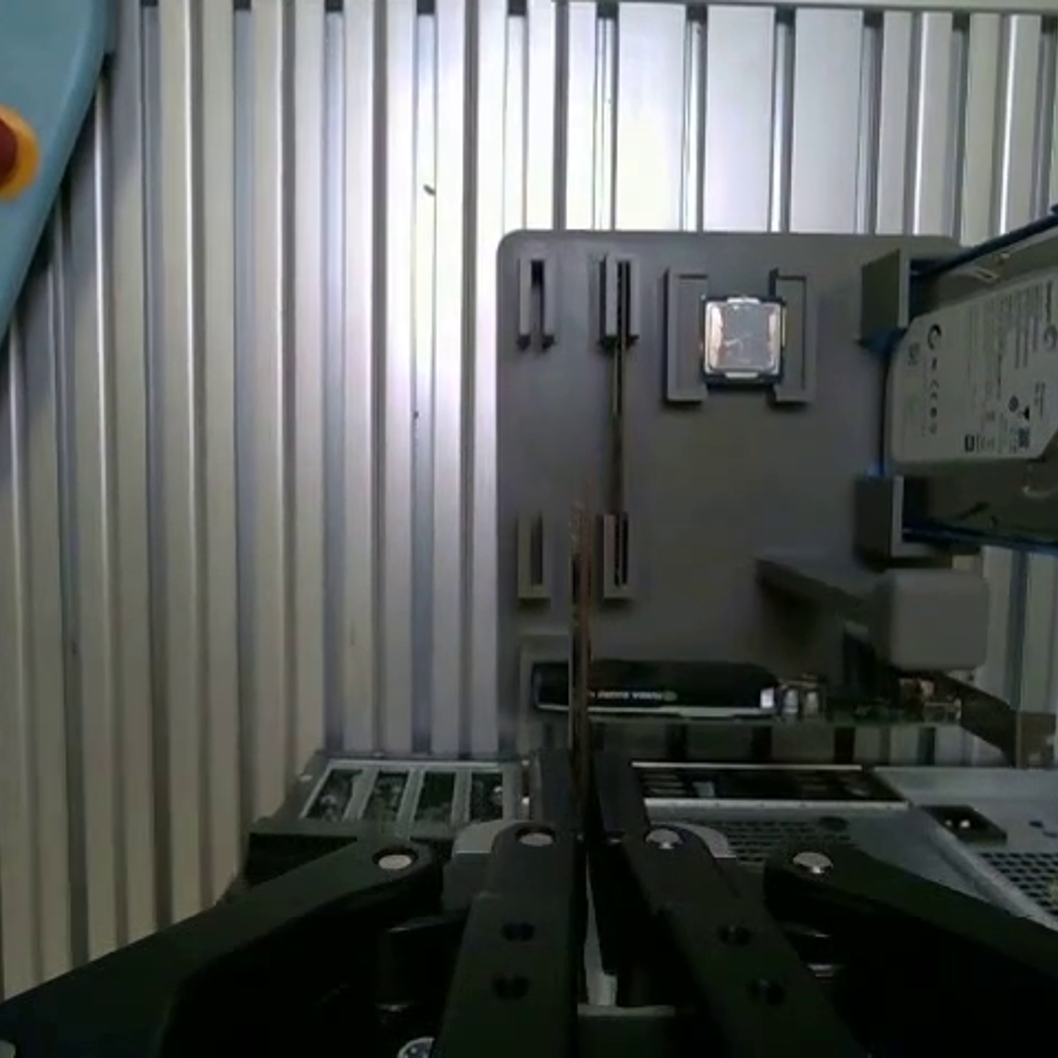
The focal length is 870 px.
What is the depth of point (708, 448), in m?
0.385
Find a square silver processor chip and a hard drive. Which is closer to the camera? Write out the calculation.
Square silver processor chip: at (743, 329), depth: about 37.0 cm
Hard drive: at (1037, 408), depth: about 28.1 cm
Compare the depths: 28.1 < 37.0
Answer: hard drive
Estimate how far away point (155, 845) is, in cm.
40.2
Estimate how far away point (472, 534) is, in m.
0.395
